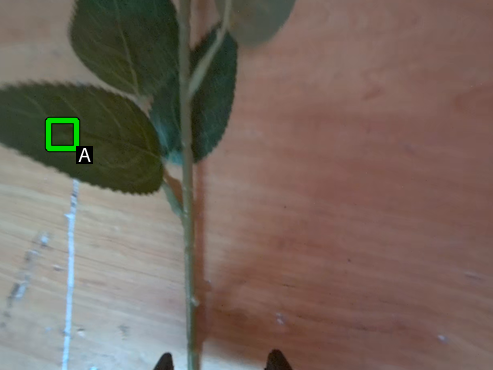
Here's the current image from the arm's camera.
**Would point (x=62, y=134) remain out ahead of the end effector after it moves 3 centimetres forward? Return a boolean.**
False

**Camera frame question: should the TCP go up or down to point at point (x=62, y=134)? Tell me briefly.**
Up.

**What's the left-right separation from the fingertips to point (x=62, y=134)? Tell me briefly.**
My estimate is 4.5 centimetres left.

